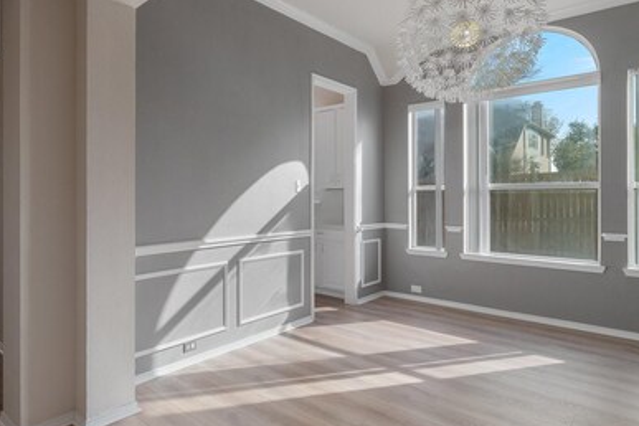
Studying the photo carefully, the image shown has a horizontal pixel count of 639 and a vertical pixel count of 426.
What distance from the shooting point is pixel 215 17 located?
315 cm

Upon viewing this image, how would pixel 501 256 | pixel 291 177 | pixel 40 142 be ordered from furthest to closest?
pixel 501 256, pixel 291 177, pixel 40 142

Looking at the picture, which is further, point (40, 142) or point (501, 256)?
point (501, 256)

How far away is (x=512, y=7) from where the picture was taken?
256cm

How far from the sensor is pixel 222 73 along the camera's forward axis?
3.22 m

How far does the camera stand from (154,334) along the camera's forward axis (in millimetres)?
2814

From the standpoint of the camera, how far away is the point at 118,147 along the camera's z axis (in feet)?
6.99

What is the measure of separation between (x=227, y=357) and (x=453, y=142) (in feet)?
11.0

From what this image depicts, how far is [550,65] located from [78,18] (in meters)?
4.34

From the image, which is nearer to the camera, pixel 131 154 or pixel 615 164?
pixel 131 154

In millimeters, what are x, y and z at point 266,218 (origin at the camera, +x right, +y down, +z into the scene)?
(-500, 42, 3727)

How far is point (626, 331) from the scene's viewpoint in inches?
166

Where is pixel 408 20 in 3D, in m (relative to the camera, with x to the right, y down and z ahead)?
(0.54, -1.22, 2.69)

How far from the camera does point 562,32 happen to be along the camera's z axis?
440cm

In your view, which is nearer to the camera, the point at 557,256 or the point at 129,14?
the point at 129,14

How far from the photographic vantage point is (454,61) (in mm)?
2720

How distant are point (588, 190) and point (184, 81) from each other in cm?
388

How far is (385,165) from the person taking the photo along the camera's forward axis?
543cm

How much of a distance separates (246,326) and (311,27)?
116 inches

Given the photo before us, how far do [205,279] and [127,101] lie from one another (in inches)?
59.6

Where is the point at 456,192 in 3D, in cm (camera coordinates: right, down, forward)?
(147, -25, 495)

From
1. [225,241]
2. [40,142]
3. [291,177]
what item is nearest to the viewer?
[40,142]

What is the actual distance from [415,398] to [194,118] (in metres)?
2.41
